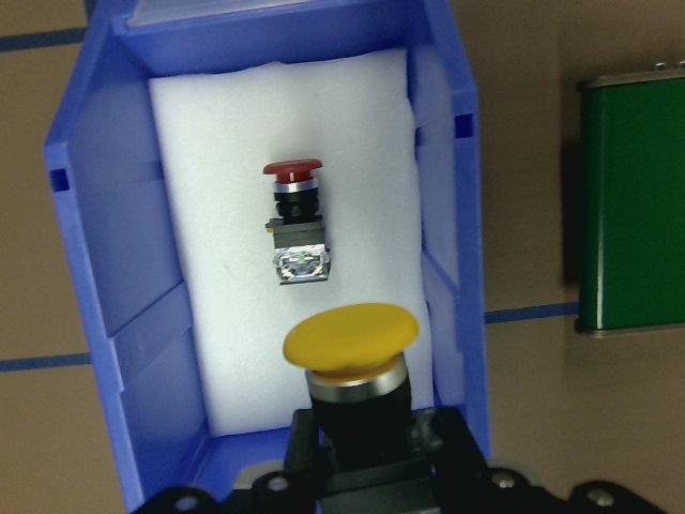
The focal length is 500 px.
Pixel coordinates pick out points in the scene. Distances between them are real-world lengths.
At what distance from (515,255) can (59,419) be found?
0.395 metres

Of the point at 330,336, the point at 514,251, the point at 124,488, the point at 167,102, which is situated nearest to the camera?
the point at 330,336

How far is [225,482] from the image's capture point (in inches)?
13.06

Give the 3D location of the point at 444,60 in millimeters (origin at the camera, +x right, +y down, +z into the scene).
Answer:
(47, -95, 236)

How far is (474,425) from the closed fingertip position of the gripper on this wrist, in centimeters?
12.0

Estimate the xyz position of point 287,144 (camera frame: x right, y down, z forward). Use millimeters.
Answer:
(-39, -77, 334)

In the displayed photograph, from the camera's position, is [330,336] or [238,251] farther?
[238,251]

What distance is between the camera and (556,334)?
1.300 feet

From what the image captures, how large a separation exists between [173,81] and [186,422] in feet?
0.748

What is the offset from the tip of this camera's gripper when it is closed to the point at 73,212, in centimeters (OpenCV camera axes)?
(-14.3, -8.0, 7.8)

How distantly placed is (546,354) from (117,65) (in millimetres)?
368

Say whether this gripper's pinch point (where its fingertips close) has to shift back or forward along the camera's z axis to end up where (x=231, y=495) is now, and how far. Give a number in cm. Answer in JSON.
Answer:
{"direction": "back", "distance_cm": 4.6}

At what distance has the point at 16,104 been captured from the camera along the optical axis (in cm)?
36.0

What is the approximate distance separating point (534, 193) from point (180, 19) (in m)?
0.267

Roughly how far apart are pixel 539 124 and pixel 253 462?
317 mm

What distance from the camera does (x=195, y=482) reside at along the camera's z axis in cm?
33.4

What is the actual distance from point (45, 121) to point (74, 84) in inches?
5.19

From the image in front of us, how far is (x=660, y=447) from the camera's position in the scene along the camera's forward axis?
41.7 cm

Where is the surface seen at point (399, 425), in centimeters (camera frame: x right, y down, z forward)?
(1.6, 4.8, 14.2)

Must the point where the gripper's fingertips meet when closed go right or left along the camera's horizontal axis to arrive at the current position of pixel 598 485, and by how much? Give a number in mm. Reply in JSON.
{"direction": "right", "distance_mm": 42}

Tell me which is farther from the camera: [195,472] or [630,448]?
[630,448]

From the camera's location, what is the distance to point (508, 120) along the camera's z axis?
1.185 feet

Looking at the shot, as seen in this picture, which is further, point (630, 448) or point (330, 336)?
point (630, 448)

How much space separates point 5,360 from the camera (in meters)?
0.402

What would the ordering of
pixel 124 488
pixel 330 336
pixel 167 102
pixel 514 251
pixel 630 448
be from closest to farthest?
1. pixel 330 336
2. pixel 124 488
3. pixel 167 102
4. pixel 514 251
5. pixel 630 448

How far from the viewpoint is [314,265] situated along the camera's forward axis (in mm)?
323

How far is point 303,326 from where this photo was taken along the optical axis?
0.161 meters
